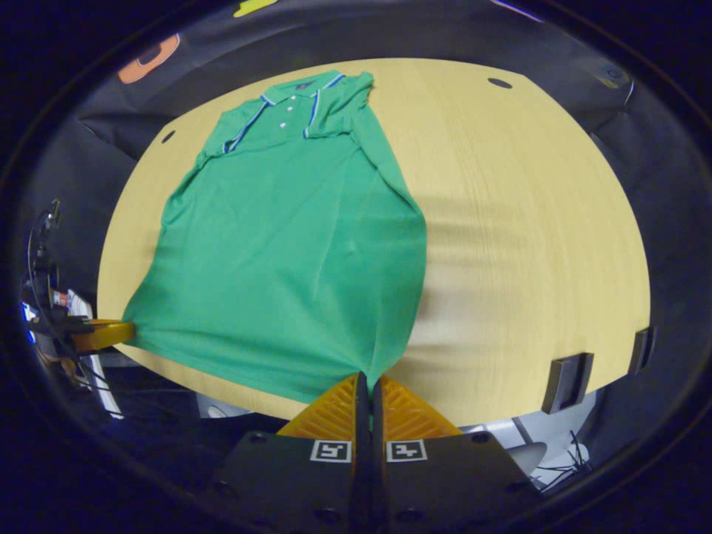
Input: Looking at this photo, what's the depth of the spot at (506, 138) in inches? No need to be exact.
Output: 9 in
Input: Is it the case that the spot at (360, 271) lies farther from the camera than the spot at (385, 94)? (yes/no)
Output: No
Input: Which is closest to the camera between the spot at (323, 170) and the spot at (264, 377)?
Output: The spot at (264, 377)
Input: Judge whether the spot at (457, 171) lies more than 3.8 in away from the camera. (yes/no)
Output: Yes
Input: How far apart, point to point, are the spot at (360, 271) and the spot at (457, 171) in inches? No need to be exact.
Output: 7 in
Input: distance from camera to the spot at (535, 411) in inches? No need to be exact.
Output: 6 in
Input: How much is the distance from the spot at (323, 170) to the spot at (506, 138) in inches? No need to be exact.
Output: 10 in
